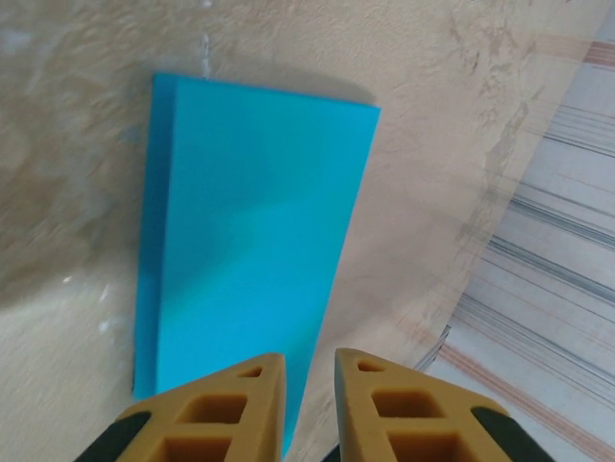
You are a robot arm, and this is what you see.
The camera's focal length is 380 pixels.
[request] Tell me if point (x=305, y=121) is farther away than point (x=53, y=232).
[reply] yes
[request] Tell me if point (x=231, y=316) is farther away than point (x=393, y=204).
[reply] no
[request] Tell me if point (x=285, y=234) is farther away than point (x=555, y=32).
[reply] no
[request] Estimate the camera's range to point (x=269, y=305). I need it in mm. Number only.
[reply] 133
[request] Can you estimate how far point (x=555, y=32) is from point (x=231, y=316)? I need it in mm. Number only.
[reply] 363
